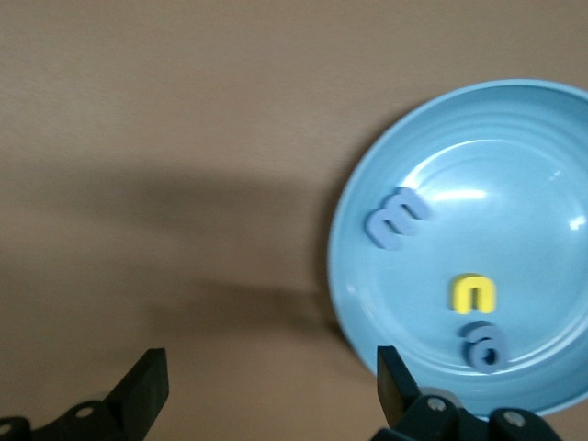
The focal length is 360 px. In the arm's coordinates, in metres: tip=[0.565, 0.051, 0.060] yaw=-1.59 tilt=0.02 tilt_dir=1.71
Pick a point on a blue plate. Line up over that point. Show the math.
Blue plate: pixel (492, 153)
Going straight down, the gripper lands at: (280, 302)
Offset right in the image ≈ 0.130 m
Offset up in the image ≈ 0.092 m
Image right, in the arm's axes = (cos(yaw), sin(yaw)) = (cos(-1.59), sin(-1.59)) = (-0.019, -1.000)
Image up, in the arm's axes = (-sin(yaw), cos(yaw)) = (1.000, -0.019)
Move = offset right · image right + offset up · image up = 0.130 · (-0.019, -1.000) + 0.092 · (1.000, -0.019) = (0.090, -0.132) m
Goal = tip + move = (0.565, 0.051) + (0.090, -0.132) = (0.655, -0.081) m
Length of the move = √(0.090² + (-0.132)²) = 0.160 m
Lined up already (within 0.02 m)? 0.160 ≥ 0.02, so no
